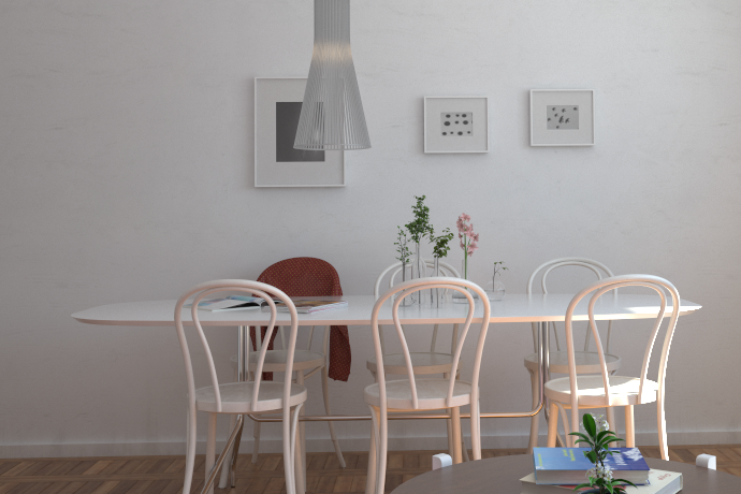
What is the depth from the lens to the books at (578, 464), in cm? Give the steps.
Opposite edges: (533, 467), (649, 467)
True span across the line of sight ≈ 18.5 cm
Span in the image = 649 − 533 = 116 px
Focal length ≈ 950 px
Depth = focal length × true span / span in the image = 950 × 18.5 / 116 = 151.5 cm
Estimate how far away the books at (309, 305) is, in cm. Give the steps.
Opposite edges: (260, 305), (347, 304)
True span across the line of sight ≈ 31.8 cm
Span in the image = √((347 − 260)² + (305 − 304)²) = 87 px
Depth = focal length × true span / span in the image = 950 × 31.8 / 87 = 347.2 cm
